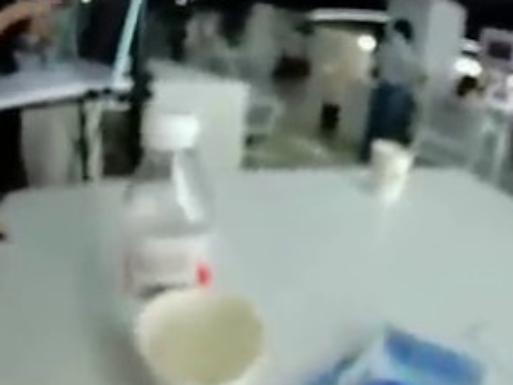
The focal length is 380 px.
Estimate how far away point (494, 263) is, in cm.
44.1
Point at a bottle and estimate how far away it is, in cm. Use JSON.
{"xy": [168, 214], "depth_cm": 21.0}
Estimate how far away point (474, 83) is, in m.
2.250
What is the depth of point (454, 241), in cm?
48.6
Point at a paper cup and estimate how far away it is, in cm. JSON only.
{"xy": [197, 333], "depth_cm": 23.1}
